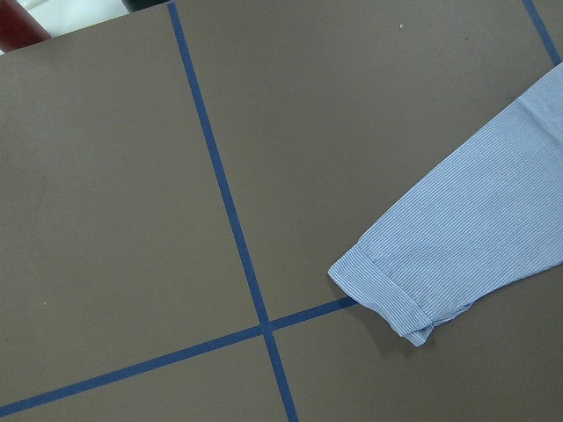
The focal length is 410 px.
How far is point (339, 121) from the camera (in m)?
0.459
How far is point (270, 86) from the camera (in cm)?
47.0
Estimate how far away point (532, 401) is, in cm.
40.1
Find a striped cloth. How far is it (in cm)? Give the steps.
Location: (476, 228)
Endpoints: (440, 163), (532, 273)
Apparent size = √((532 - 440)² + (273 - 163)²) = 143 px
Physical size ≈ 14.7 cm
Depth = focal length · physical size / apparent size = 410 · 14.7 / 143 = 42.1 cm
